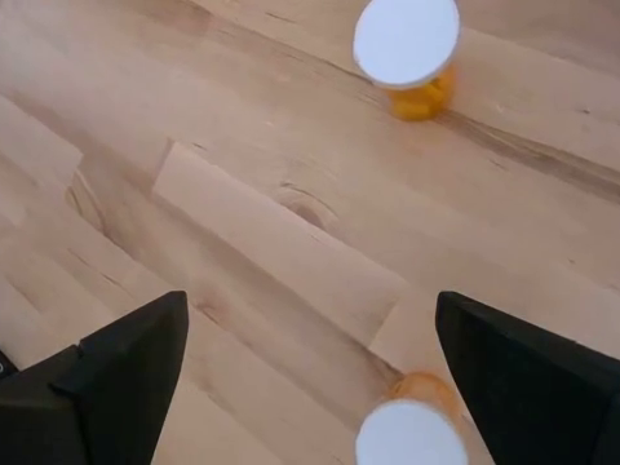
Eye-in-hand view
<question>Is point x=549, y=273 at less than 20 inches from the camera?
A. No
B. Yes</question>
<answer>B</answer>
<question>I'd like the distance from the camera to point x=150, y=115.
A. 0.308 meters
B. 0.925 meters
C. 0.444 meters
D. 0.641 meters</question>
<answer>A</answer>
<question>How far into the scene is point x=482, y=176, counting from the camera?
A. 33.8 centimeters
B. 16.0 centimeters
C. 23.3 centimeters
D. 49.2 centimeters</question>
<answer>C</answer>
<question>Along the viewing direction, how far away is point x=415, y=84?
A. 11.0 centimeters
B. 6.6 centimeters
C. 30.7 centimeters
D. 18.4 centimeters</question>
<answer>D</answer>
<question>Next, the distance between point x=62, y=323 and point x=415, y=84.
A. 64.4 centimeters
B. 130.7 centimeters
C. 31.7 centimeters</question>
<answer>C</answer>
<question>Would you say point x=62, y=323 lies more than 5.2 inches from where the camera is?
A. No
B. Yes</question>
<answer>B</answer>
